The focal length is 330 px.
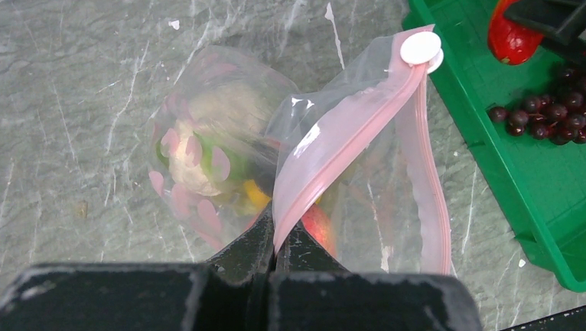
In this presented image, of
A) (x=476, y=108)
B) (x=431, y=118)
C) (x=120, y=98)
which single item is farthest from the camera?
(x=431, y=118)

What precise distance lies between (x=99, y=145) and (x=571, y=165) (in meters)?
0.570

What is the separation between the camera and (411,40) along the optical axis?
0.130 meters

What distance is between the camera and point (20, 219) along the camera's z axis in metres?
0.344

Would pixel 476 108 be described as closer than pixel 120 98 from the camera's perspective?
Yes

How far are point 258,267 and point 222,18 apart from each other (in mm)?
362

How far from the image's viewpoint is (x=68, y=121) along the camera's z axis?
1.160 feet

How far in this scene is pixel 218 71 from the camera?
0.352 meters

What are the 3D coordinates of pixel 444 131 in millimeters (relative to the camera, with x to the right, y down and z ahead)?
(185, -41, 399)

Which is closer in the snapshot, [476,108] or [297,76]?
[476,108]

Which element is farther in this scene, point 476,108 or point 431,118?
point 431,118

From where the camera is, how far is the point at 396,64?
0.131m

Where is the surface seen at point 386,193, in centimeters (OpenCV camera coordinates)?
(11.1, 3.3, 38.8)

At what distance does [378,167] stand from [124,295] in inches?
14.75

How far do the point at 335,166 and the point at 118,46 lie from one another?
1.150 ft

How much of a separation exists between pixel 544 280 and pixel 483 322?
96 millimetres

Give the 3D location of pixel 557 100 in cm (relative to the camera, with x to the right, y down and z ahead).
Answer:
(30.9, -7.6, 37.8)

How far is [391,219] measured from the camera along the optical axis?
1.269 ft

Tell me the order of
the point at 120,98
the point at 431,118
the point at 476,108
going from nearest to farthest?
the point at 476,108 < the point at 120,98 < the point at 431,118

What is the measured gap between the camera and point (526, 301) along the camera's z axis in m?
0.401

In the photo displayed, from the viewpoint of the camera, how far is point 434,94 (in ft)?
1.314

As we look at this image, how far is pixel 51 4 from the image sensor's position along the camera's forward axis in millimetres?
357

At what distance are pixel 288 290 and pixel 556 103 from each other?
0.463 m
